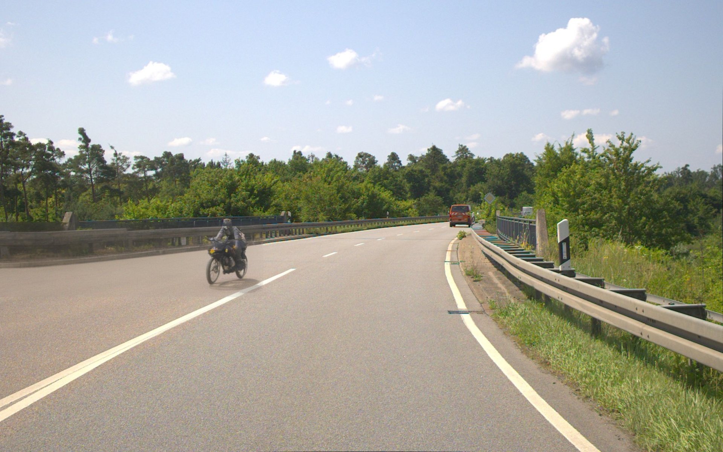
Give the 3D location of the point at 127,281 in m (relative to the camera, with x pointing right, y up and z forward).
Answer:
(-4.59, -1.19, 25.50)

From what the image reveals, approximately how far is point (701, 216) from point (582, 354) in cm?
6014

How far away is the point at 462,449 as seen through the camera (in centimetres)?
821

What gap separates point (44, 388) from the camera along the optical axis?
35.0 ft

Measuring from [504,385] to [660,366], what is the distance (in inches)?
52.0

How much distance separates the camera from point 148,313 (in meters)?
18.2

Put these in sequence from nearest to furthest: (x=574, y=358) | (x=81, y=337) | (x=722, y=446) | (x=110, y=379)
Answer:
(x=722, y=446), (x=110, y=379), (x=574, y=358), (x=81, y=337)

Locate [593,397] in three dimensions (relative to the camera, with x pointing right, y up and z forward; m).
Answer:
(1.84, -1.37, 10.10)

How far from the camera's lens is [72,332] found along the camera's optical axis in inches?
606

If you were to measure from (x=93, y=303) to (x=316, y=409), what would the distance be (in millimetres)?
10571

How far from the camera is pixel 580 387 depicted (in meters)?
10.9

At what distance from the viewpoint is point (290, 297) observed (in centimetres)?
2129

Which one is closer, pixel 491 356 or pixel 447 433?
pixel 447 433

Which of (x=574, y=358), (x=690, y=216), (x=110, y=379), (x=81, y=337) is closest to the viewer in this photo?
(x=110, y=379)

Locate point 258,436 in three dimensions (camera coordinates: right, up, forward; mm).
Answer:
(-662, -1402, 8465)

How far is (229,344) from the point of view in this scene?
14142 mm

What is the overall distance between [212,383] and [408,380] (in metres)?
1.71

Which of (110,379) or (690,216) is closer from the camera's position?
(110,379)

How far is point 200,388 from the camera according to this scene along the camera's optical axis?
10784 mm

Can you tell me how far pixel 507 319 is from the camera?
17.1 m

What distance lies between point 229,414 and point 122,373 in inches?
93.8

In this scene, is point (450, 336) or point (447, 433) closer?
point (447, 433)

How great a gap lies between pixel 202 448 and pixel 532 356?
584cm
